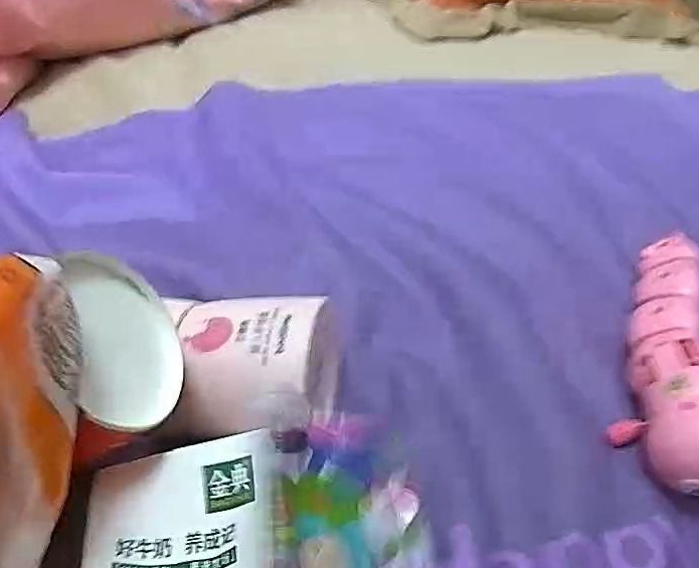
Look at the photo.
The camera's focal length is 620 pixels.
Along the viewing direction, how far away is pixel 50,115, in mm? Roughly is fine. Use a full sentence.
In this image, the depth of pixel 50,115 is roughly 454 mm.
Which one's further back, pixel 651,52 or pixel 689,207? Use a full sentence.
As for pixel 651,52 and pixel 689,207, the farther away is pixel 651,52.
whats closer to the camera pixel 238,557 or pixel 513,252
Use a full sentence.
Pixel 238,557 and pixel 513,252 differ in depth, and the closer of them is pixel 238,557.
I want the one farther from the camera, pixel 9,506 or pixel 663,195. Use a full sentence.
Of pixel 9,506 and pixel 663,195, the more distant from the viewpoint is pixel 663,195.
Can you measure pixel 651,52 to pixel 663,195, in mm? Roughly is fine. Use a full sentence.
A straight line from pixel 651,52 to pixel 663,195 would be 376 mm long.
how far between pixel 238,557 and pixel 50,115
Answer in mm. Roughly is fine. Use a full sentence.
The distance of pixel 238,557 from pixel 50,115 is about 445 mm.
